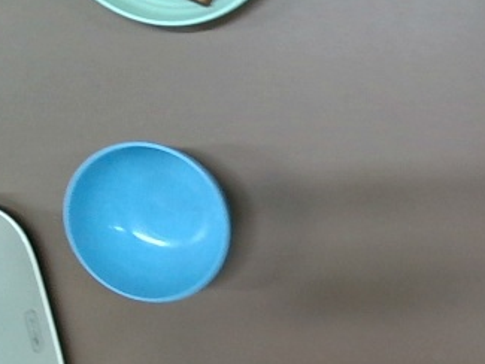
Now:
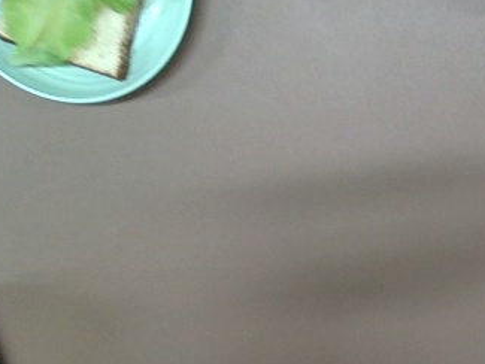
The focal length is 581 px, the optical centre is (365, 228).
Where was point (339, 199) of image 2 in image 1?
[417, 148]
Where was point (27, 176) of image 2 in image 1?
[97, 102]
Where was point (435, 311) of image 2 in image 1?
out of view
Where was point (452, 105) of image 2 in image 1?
out of view
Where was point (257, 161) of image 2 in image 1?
[336, 103]
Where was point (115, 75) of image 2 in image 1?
out of view
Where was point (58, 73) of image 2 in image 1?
out of view
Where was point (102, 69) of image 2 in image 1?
out of view
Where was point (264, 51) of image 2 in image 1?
out of view
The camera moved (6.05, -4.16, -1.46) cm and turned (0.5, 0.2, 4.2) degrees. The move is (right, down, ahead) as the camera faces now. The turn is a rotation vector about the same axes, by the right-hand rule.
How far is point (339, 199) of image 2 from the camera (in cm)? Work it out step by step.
Match in image 1: (417, 148)
Lens distortion: small
Without the rotation = (417, 148) rotated by (-0.5, -0.2, -4.2) degrees = (409, 150)
Parallax in x = 409 - 339 = 70 px
Pixels from centre = 409 - 365 = 44 px
Depth = (focal length * move right - pixels from centre * move ahead) / parallax = (581 * 6.05 - 44 * (-1.46)) / 70 = (3515.05 - (-64.24)) / 70 = 3579.29 / 70 = 51.1 cm
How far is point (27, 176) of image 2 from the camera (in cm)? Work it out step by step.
Match in image 1: (97, 102)
Lens distortion: small
Without the rotation = (97, 102) rotated by (-0.5, -0.2, -4.2) degrees = (87, 127)
Parallax in x = 87 - 27 = 60 px
Pixels from centre = 87 - 365 = -278 px
Depth = (focal length * move right - pixels from centre * move ahead) / parallax = (581 * 6.05 - (-278) * (-1.46)) / 60 = (3515.05 - 405.88) / 60 = 3109.17 / 60 = 51.8 cm
